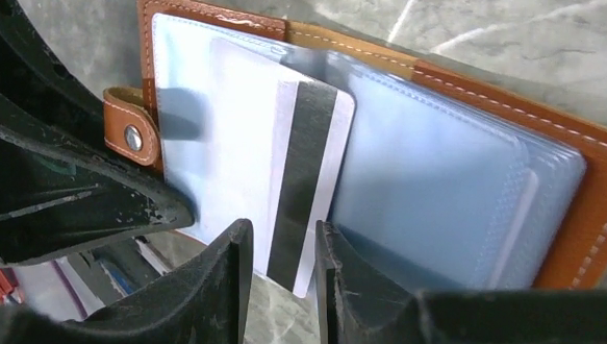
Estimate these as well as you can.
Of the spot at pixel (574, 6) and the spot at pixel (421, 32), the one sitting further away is the spot at pixel (421, 32).
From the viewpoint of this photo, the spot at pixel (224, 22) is 144mm away.
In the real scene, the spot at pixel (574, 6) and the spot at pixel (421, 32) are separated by 35mm, point to point.
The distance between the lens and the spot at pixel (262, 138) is 147mm.
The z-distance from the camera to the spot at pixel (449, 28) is 110mm.
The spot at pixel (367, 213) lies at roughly 132mm from the camera.
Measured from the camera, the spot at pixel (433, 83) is 112mm away.
